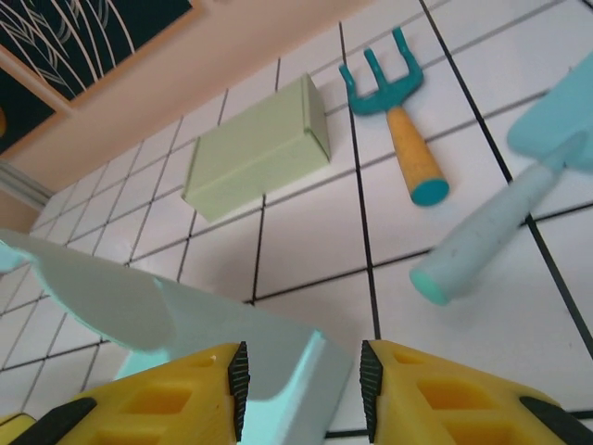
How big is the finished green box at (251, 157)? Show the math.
Actual size: about 16.2 cm
Edge pixels: (184, 197), (323, 115)
Apparent size = sqrt((323 - 184)^2 + (197 - 115)^2) = 161 px
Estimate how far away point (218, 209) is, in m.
0.379
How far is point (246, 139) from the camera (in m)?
0.366
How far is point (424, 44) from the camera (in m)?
0.363
